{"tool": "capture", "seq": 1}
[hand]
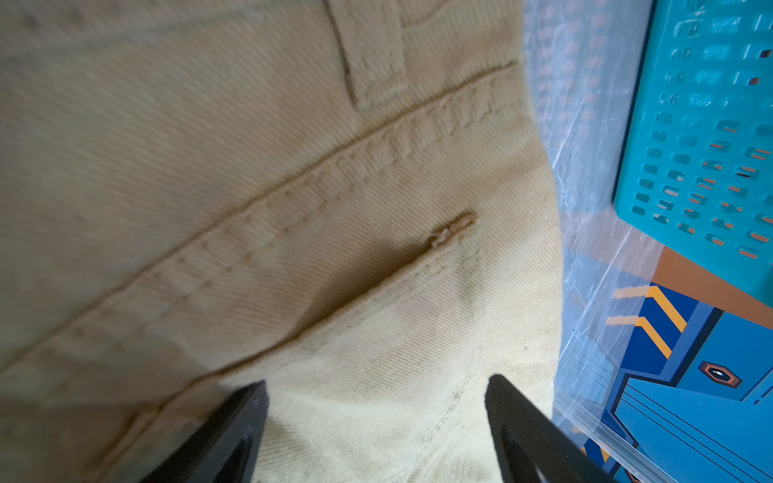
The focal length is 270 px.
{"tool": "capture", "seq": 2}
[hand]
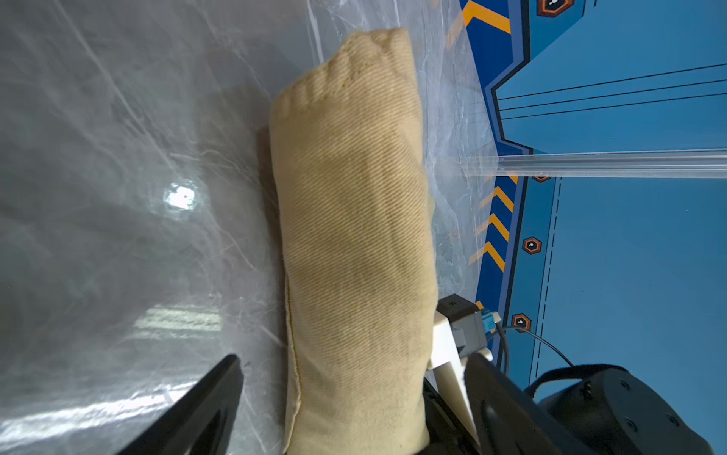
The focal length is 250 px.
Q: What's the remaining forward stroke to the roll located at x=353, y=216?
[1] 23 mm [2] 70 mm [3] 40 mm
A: [3] 40 mm
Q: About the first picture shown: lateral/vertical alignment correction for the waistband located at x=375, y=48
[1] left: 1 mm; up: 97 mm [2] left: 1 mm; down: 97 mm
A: [1] left: 1 mm; up: 97 mm
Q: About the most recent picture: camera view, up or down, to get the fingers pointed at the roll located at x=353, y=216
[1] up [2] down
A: [1] up
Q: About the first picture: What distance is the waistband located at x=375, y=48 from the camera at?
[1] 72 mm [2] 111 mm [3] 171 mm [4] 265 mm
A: [1] 72 mm
